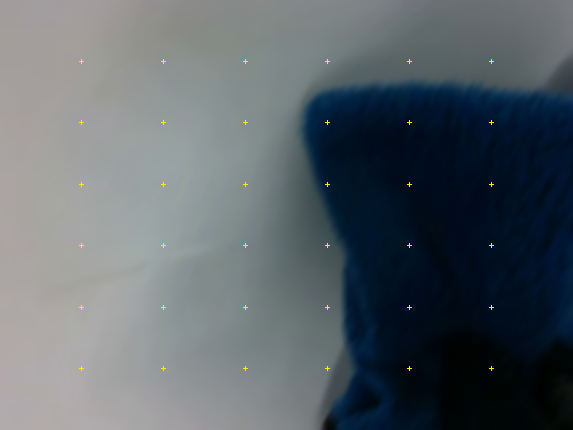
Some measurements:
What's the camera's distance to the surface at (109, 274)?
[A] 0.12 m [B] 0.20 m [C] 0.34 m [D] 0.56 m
[A] 0.12 m
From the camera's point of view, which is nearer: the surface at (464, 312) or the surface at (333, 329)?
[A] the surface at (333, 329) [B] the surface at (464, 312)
[B] the surface at (464, 312)
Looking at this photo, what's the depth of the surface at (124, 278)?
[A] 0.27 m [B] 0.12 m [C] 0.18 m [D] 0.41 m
[B] 0.12 m
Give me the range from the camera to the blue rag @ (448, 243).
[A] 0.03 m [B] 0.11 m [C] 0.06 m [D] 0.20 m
[B] 0.11 m
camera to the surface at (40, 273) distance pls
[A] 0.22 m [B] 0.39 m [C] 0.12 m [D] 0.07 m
[C] 0.12 m
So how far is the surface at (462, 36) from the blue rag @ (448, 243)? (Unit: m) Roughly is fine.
0.04 m
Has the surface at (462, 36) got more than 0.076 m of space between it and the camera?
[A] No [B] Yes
[B] Yes
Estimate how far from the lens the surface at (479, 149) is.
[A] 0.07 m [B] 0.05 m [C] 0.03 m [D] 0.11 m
[D] 0.11 m
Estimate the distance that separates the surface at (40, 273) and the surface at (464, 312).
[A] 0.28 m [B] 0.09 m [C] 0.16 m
[B] 0.09 m
